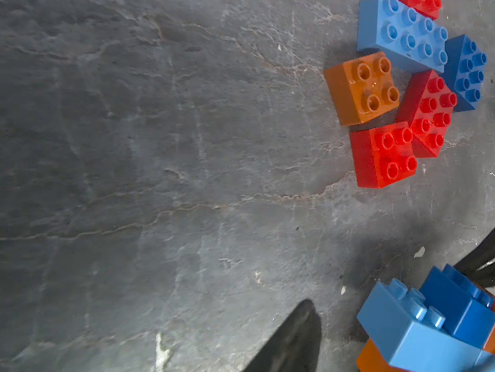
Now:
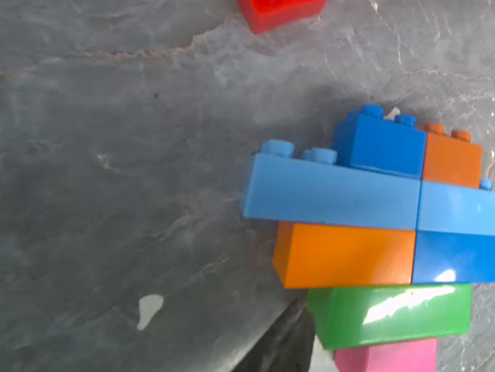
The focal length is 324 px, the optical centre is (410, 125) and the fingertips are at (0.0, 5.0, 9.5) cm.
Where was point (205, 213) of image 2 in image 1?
[305, 323]
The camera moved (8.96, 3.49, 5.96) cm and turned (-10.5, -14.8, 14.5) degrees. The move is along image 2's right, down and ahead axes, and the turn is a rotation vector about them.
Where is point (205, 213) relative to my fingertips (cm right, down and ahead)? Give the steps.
Same point in image 1: (305, 323)
Lens distortion: small
Corrected for the turn = (305, 323) rotated by (10.5, 14.8, -14.5) degrees = (436, 252)
Shift in x = 436 - 205 = 231 px
Pixels from centre = 436 - 410 = 26 px
Depth = (focal length × move right - pixels from centre × move ahead) / shift = (324 × 8.96 - 26 × 5.96) / 231 = (2903.04 - 154.96) / 231 = 2748.08 / 231 = 11.9 cm
Right of the camera ≈ -7.6 cm
Down from the camera ≈ 3.0 cm
From the fingertips = (right, down, depth) - fingertips = (-7.6, 3.0, 11.9) - (0.0, 5.0, 9.5) = (-7.6, -2.0, 2.4) cm
Would closing now pinch that exact spot? no
